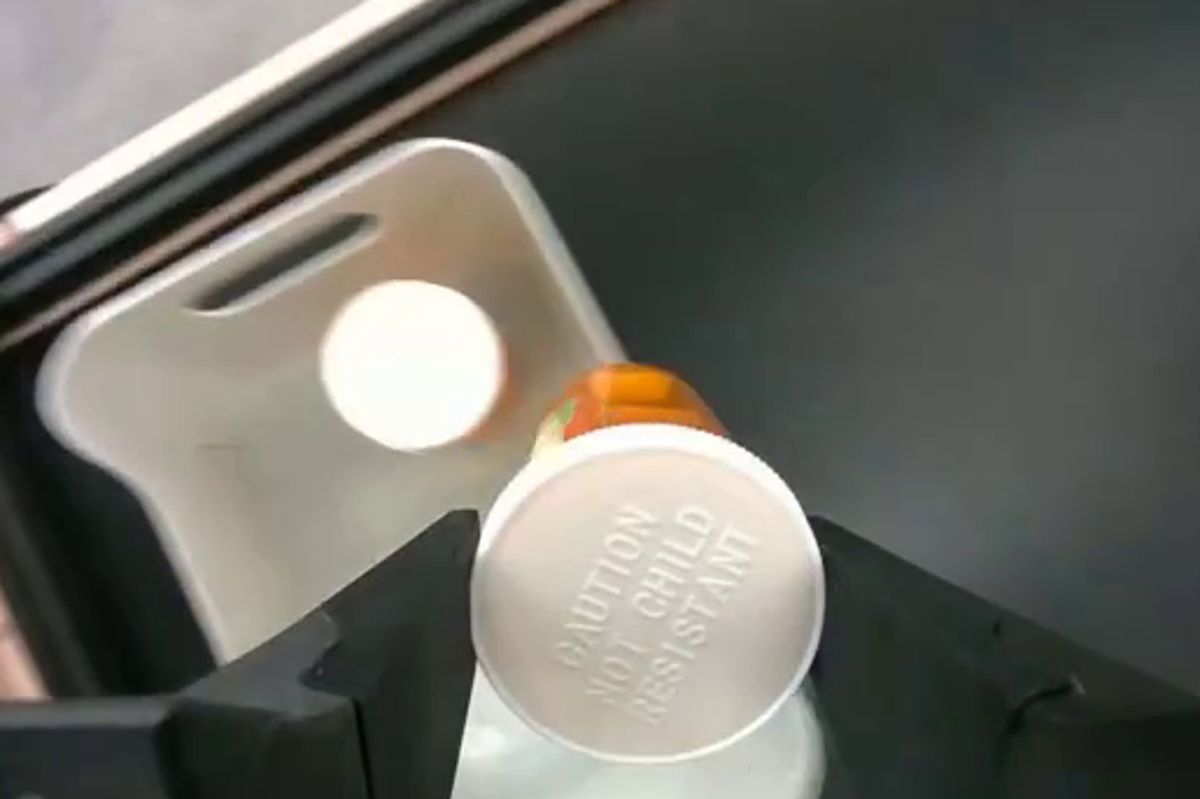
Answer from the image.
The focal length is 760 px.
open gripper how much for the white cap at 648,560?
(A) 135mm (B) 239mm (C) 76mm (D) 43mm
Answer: D
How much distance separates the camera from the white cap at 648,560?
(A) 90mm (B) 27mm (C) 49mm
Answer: A
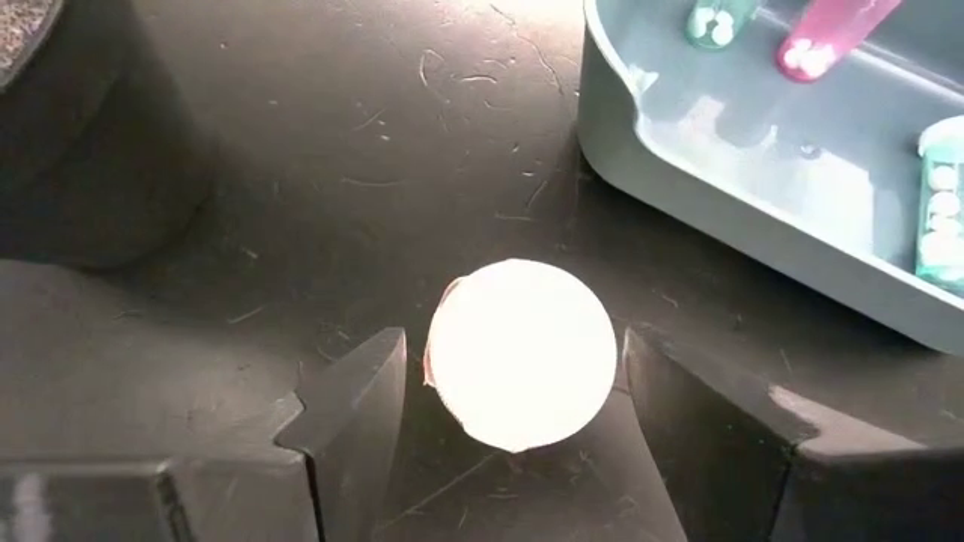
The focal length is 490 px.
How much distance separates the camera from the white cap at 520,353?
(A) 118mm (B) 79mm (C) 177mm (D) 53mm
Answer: A
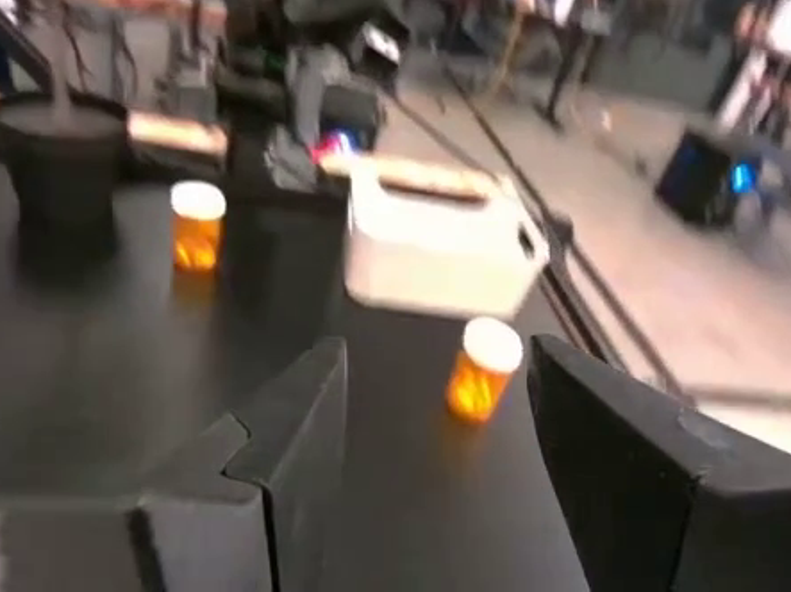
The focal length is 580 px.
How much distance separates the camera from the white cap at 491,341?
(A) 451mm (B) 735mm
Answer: A
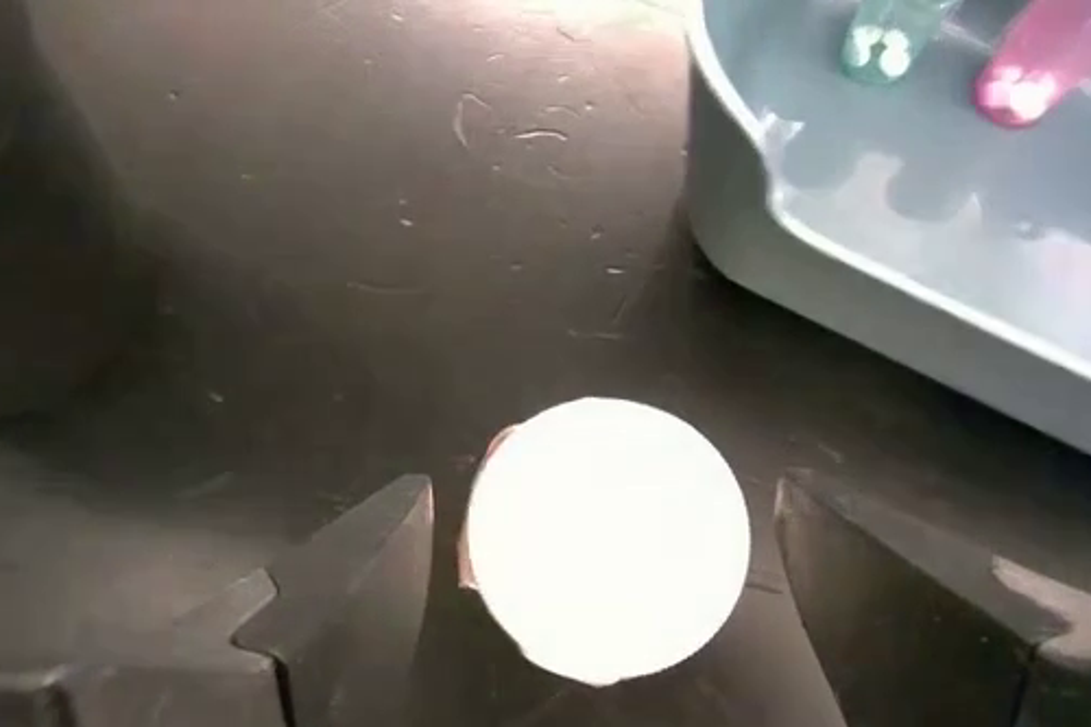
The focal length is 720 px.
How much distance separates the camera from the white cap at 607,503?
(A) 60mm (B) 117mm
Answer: B
